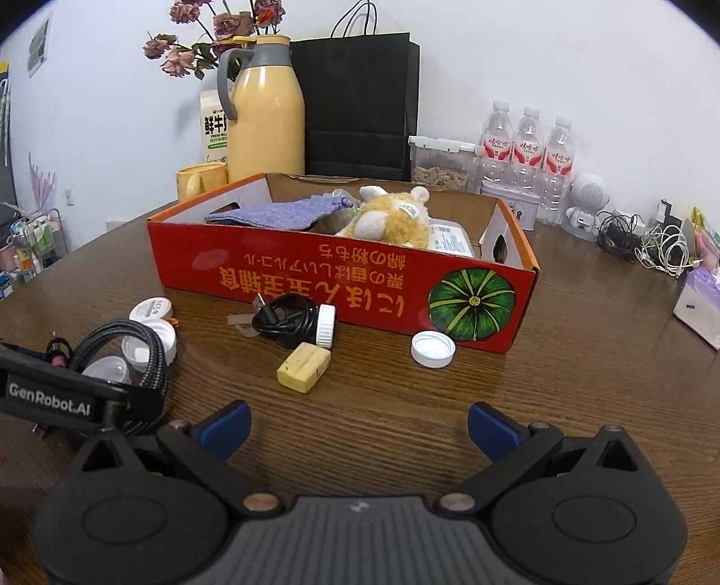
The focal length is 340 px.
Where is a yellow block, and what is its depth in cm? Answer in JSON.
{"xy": [304, 367], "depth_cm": 19.9}
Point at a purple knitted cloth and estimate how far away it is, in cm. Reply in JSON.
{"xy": [275, 211], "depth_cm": 28.9}
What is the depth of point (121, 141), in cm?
82.4
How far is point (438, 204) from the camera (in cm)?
39.5
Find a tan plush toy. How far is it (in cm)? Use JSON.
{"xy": [392, 220], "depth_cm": 20.7}
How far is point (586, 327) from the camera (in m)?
0.271
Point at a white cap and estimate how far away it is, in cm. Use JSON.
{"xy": [433, 349], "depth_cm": 22.1}
